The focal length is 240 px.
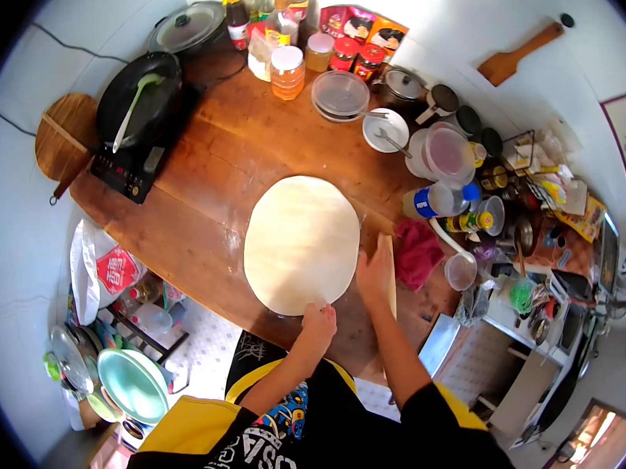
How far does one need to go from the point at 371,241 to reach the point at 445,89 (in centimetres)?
46.1

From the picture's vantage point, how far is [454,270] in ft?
2.117

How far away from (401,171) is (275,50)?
17.87 inches

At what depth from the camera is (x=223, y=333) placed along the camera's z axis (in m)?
1.234

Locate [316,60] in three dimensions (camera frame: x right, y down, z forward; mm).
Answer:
(2, -503, 562)

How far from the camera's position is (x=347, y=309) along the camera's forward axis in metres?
0.604

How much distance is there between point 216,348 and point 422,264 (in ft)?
4.010

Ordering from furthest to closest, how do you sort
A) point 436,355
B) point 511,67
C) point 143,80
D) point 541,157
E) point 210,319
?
point 210,319
point 436,355
point 143,80
point 541,157
point 511,67

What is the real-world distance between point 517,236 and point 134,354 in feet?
4.685

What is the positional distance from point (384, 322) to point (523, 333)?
81.7 cm

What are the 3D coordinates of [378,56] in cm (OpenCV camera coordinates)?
(15.8, -45.6, 47.2)

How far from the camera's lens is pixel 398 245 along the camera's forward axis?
59.5 cm

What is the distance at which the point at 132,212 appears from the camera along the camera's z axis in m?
0.552

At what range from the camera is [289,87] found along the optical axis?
1.742ft

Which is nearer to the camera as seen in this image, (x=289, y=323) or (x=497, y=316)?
(x=289, y=323)

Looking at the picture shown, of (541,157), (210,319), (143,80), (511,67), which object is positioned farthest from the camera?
(210,319)

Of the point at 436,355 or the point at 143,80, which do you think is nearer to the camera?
the point at 143,80

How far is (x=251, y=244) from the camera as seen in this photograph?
1.894ft

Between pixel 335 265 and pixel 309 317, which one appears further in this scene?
pixel 335 265

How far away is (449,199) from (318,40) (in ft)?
1.838

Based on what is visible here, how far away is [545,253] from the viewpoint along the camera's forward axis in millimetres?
476

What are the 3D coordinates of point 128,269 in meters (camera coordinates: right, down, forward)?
(-0.761, 0.135, 0.766)

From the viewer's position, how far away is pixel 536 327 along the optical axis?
0.656 metres
